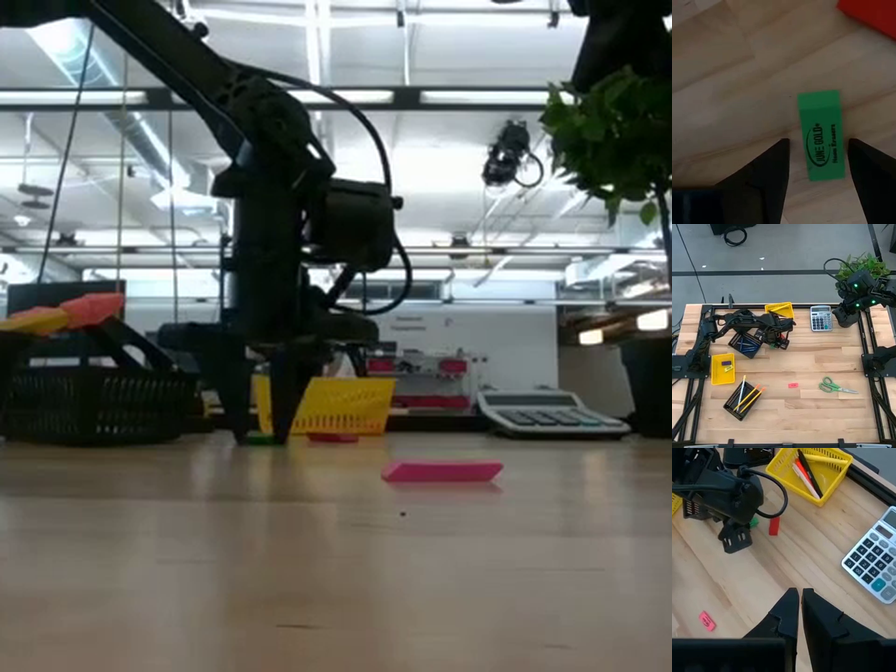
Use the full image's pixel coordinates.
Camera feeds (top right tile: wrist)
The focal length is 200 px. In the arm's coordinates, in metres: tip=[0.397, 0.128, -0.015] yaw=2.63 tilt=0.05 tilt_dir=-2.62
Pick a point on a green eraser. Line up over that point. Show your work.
Green eraser: pixel (821, 135)
Where the gripper would land: (822, 149)
Gap right in the picture ≈ -0.001 m
Gap up in the picture ≈ 0.011 m
Picture right, in the arm's axes = (cos(yaw), sin(yaw)) = (cos(2.63), sin(2.63)) = (-0.872, 0.490)
Picture up, in the arm's axes = (-sin(yaw), cos(yaw)) = (-0.490, -0.872)
Move = gap right · picture right + gap up · picture up = -0.001 · (-0.872, 0.490) + 0.011 · (-0.490, -0.872) = (-0.005, -0.010) m
Goal = tip + move = (0.397, 0.128) + (-0.005, -0.010) = (0.392, 0.118) m
Length of the move = √((-0.005)² + (-0.010)²) = 0.011 m
Lined up before the move (within 0.02 m)? 0.011 < 0.02, so yes
